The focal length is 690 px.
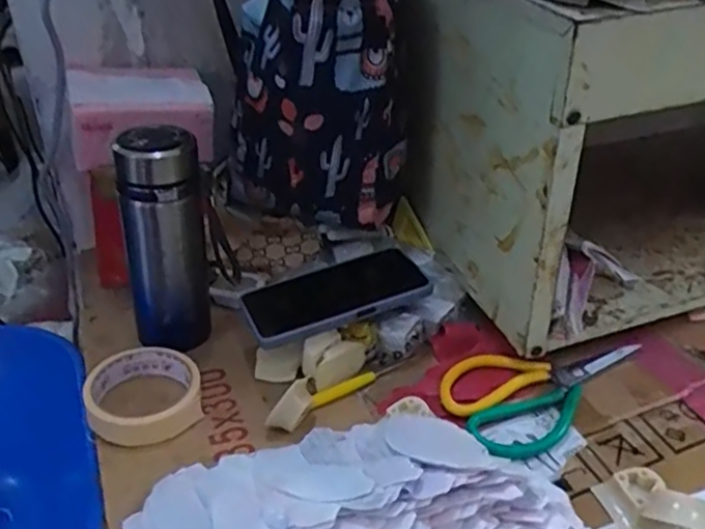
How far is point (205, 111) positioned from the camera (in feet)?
2.187

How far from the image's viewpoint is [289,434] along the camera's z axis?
557 mm

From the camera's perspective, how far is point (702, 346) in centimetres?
64.0

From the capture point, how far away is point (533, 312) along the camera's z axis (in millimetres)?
556

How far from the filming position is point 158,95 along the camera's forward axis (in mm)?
654

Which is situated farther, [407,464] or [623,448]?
[623,448]

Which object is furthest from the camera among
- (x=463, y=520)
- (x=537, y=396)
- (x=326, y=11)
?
(x=537, y=396)

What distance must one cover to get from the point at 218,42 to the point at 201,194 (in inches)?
9.34

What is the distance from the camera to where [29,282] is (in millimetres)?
1242

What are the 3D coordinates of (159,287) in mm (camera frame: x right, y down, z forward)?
(-174, 21, 622)

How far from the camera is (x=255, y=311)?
0.635 metres

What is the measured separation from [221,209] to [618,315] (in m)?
0.386

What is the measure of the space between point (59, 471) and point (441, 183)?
54.1 cm

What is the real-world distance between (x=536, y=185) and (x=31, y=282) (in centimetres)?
102.7

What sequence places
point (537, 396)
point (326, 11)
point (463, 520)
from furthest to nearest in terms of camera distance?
point (537, 396)
point (326, 11)
point (463, 520)

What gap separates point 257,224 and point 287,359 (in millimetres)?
164

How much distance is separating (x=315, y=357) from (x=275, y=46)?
26.1 centimetres

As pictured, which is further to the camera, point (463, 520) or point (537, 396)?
point (537, 396)

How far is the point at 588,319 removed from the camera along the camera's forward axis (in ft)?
1.938

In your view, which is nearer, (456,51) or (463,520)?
(463,520)

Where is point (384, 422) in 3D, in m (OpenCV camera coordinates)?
(0.025, 0.125, 0.548)

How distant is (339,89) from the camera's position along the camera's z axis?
1.860 ft

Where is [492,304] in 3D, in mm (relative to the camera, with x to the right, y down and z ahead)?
(125, 36, 617)
